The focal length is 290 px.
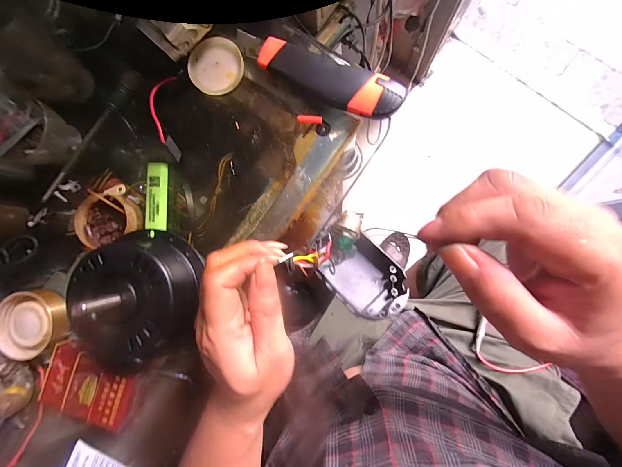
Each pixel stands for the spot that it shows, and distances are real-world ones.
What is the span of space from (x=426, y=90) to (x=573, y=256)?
1192 mm

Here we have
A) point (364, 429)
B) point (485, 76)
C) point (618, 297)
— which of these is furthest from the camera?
point (485, 76)

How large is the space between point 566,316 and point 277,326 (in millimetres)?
166

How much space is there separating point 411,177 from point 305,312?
81.6cm

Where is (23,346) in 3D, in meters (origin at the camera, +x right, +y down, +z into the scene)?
(-0.277, 0.109, 0.282)

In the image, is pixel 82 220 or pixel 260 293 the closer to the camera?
pixel 260 293

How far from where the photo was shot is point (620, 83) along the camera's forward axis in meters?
1.221

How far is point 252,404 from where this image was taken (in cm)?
22.1

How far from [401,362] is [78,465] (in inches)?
15.42

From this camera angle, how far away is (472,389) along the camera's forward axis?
41.2cm

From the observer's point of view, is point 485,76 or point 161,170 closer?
point 161,170

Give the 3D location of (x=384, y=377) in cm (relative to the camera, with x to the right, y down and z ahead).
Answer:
(9.6, 18.6, 37.9)

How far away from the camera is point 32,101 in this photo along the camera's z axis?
265 millimetres

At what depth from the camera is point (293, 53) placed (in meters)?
0.281

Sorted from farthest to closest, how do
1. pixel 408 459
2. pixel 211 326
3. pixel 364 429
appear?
pixel 364 429 → pixel 408 459 → pixel 211 326

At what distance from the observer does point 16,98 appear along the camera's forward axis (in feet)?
0.837

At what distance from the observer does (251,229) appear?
11.60 inches

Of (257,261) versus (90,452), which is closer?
(257,261)

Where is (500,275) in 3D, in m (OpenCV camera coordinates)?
(0.089, 0.020, 0.137)

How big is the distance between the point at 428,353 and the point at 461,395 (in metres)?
0.084

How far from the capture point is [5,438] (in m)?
0.299

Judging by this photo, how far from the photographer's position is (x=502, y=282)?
0.449 feet

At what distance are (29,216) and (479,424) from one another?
1.672 feet
